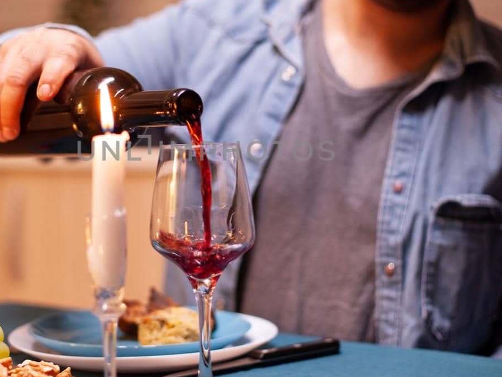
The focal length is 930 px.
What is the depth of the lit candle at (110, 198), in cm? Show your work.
Edge pixels: (110, 81), (106, 291)
True span: about 14.9 cm
Span in the image = sqrt((110 - 106)^2 + (291 - 81)^2) = 210 px
Distance = focal length * true span / span in the image = 930 * 14.9 / 210 = 66.0 cm
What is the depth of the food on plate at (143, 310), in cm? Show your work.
Edge pixels: (119, 328), (162, 292)
True span: about 6.7 cm
Span in the image = sqrt((162 - 119)^2 + (328 - 292)^2) = 56 px
Distance = focal length * true span / span in the image = 930 * 6.7 / 56 = 111.3 cm
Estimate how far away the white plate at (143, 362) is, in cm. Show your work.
Edge pixels: (13, 350), (278, 333)
True span: about 27.5 cm
Span in the image = sqrt((278 - 13)^2 + (350 - 333)^2) = 266 px
Distance = focal length * true span / span in the image = 930 * 27.5 / 266 = 96.1 cm
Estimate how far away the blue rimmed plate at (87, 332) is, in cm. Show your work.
Edge pixels: (30, 332), (246, 332)
True span: about 24.6 cm
Span in the image = 246 - 30 = 216 px
Distance = focal length * true span / span in the image = 930 * 24.6 / 216 = 105.9 cm
